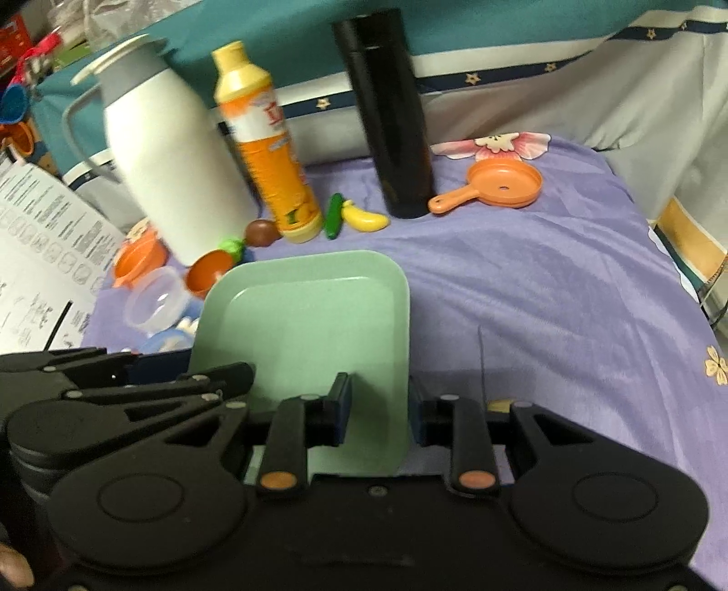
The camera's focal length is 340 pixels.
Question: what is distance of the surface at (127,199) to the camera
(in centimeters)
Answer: Around 51.7 cm

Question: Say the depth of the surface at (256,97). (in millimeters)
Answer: Around 256 mm

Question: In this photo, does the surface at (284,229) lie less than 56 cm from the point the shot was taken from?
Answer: Yes

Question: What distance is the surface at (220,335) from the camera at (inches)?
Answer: Around 7.9 in

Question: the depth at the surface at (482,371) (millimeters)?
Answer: Around 249 mm

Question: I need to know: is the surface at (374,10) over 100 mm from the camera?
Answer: Yes

